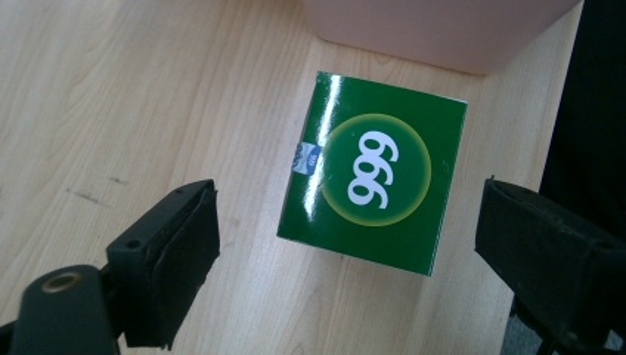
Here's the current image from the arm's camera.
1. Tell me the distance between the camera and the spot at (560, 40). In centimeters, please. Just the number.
22.3
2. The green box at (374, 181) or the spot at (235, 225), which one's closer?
green box at (374, 181)
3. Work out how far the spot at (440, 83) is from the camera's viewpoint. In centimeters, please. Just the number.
22.7
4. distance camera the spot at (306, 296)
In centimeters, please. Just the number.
22.0
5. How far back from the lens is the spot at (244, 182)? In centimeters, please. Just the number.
23.1
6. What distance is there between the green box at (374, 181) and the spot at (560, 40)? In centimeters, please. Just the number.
19.0
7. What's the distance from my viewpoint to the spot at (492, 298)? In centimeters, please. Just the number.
20.9
